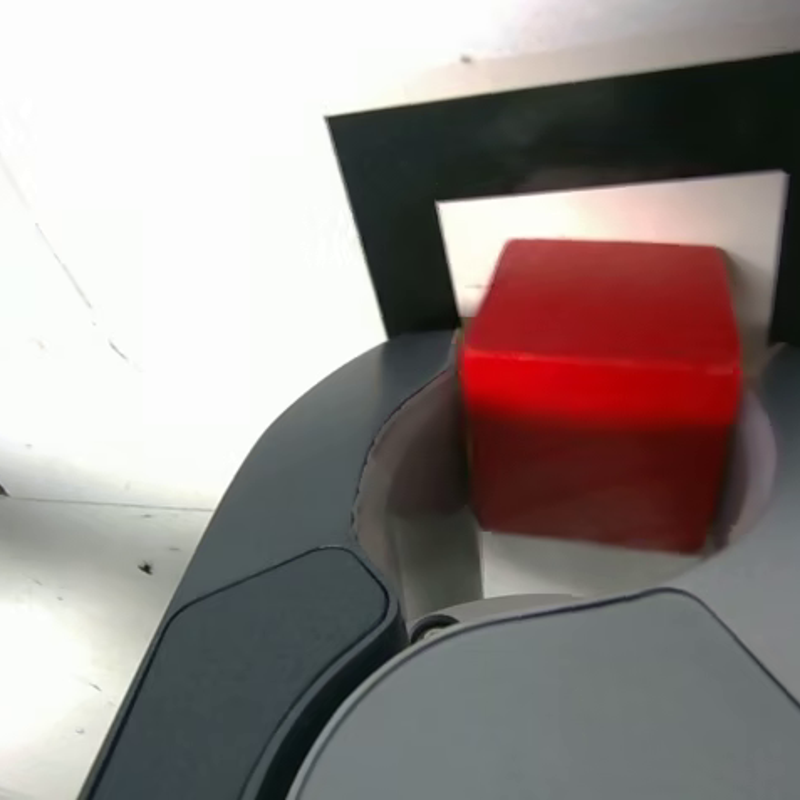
The red cube is approximately 0.04 m in width.
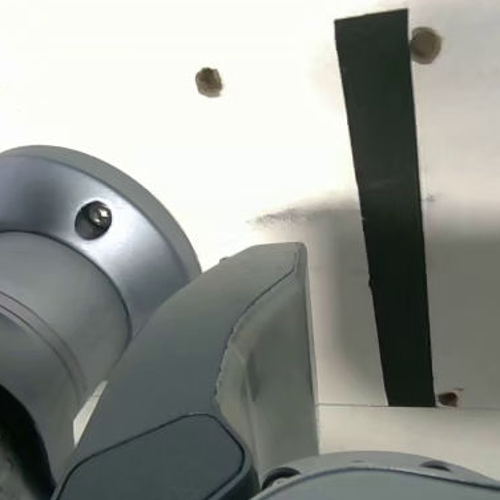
The straight black tape strip is approximately 0.02 m in width.
